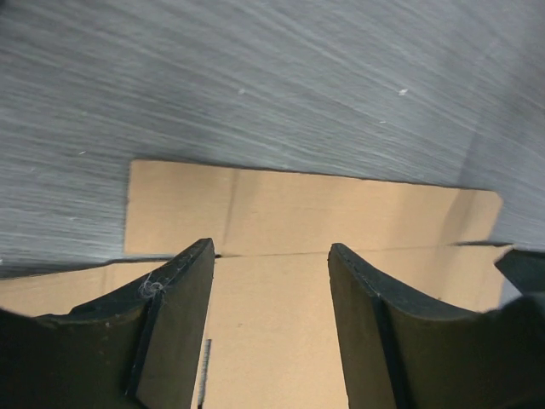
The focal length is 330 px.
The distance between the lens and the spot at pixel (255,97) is 19.7 centimetres.
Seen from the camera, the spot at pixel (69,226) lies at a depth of 17.0 centimetres.
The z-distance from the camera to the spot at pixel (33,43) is 14.4 centimetres.
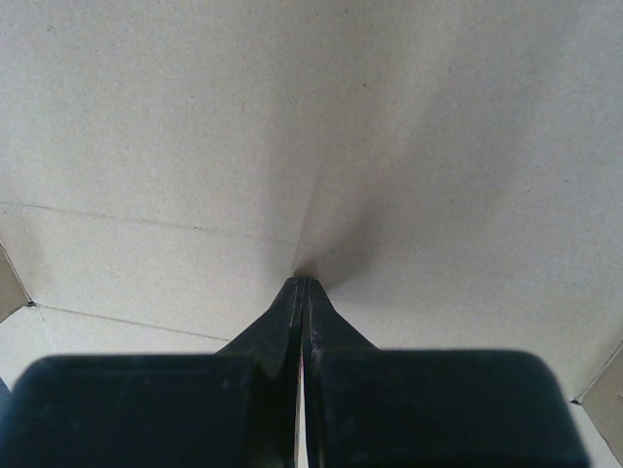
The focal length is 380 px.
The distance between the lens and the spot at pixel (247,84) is 11.1 centimetres.
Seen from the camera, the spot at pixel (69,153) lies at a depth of 13.6 centimetres.
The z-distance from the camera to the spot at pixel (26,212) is 15.5 centimetres.
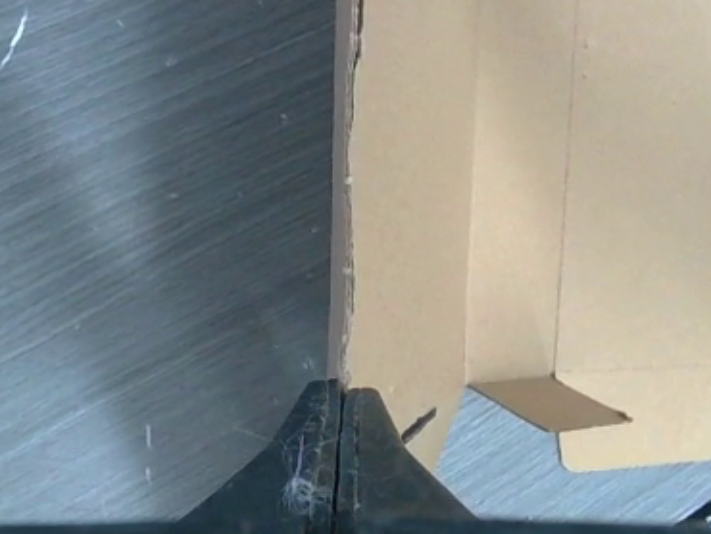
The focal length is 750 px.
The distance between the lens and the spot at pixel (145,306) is 32.7 centimetres.
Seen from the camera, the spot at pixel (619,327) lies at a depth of 41.2 centimetres.
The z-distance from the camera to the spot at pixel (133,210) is 32.3 centimetres.
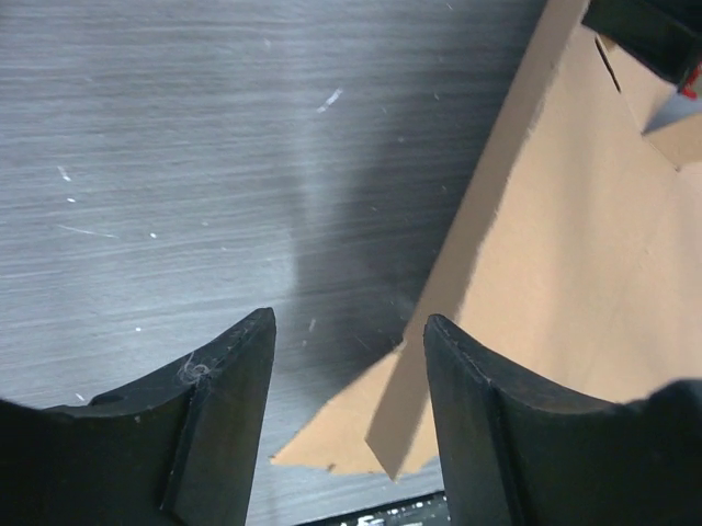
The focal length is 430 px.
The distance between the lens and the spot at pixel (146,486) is 6.3 centimetres.
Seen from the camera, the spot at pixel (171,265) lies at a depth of 31.5 centimetres.
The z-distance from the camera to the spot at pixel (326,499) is 40.4 centimetres.
